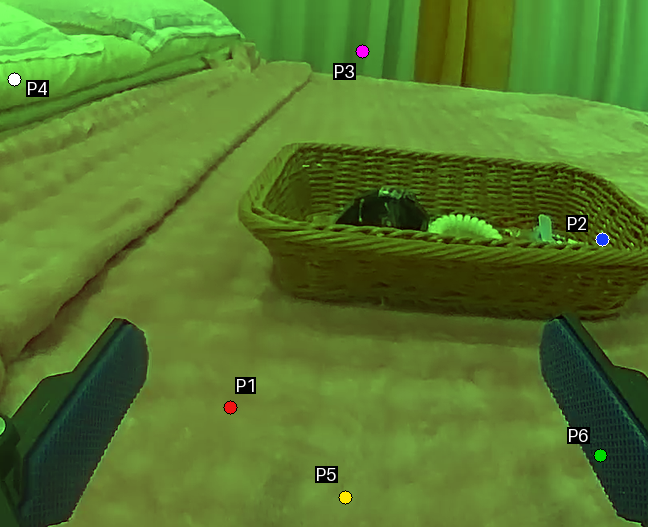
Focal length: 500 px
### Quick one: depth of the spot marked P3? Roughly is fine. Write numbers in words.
One thousand nine hundred thirty-three millimetres.

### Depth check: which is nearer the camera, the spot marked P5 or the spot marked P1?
The spot marked P5.

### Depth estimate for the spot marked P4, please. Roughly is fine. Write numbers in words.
Four hundred fifty-four millimetres.

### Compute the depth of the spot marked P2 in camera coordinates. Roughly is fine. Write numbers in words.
Three hundred fifty-four millimetres.

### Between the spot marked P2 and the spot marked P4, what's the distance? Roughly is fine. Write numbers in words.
Six hundred seventeen millimetres.

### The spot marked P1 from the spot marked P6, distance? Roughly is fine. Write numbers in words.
One hundred seventy-seven millimetres.

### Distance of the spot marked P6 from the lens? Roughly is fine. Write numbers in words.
Seventy-nine millimetres.

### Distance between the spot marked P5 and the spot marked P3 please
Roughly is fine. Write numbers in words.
Two thousand eleven millimetres.

